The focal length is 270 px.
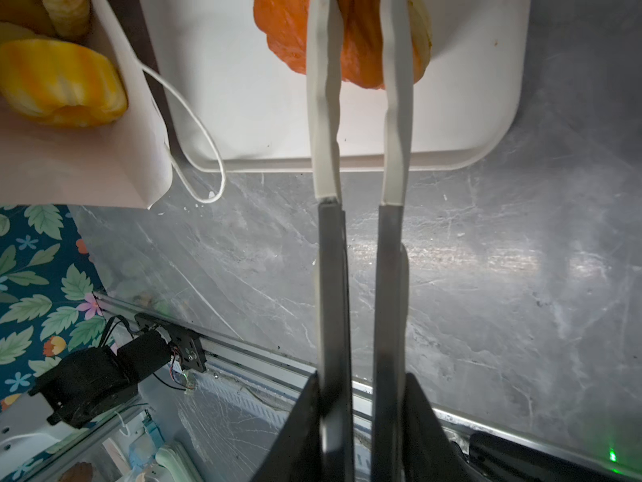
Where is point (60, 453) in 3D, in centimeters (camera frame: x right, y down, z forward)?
(-55.4, 43.0, 69.6)

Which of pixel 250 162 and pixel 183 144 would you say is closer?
pixel 250 162

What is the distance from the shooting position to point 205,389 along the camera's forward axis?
521 mm

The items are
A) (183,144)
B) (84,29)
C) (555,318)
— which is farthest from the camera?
(84,29)

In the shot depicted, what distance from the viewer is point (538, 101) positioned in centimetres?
12.6

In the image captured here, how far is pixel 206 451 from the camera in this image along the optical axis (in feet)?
2.100

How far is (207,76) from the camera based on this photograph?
261 millimetres

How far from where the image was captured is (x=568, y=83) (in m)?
0.116

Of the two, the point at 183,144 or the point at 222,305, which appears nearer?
the point at 183,144

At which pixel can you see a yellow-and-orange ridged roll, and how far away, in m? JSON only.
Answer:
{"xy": [57, 87], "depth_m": 0.277}

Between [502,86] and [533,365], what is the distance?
17.4 centimetres

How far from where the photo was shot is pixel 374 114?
17.9cm

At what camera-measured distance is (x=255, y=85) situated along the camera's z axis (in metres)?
0.231

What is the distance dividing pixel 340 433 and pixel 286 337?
10.65 inches

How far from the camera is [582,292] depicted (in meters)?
0.141

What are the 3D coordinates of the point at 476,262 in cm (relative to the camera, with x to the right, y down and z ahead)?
(10.8, 1.4, 17.3)

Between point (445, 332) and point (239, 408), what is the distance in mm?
393

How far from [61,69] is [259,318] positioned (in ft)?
0.957
